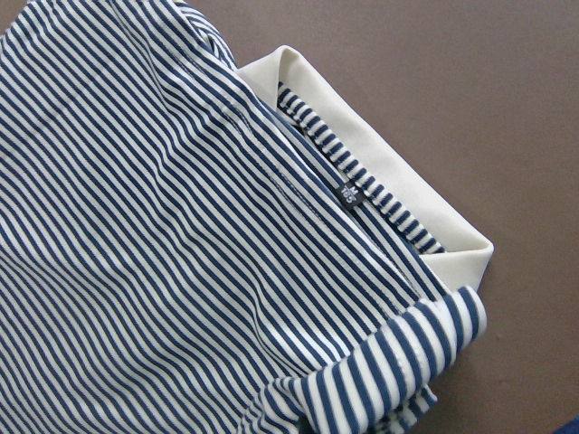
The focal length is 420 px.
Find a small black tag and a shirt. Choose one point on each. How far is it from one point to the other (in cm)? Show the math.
Small black tag: at (348, 193), depth ≈ 23.8 cm
Shirt: at (222, 266), depth ≈ 24.8 cm
Difference across the image ≈ 8.5 cm
Depth difference = 24.8 - 23.8 = 1.0 cm
Straight-line distance = sqrt(difference across the image^2 + depth difference^2) = sqrt(8.5^2 + 1.0^2) = 8.6 cm
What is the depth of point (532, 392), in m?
0.225
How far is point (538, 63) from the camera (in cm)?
23.7
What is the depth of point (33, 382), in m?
0.271
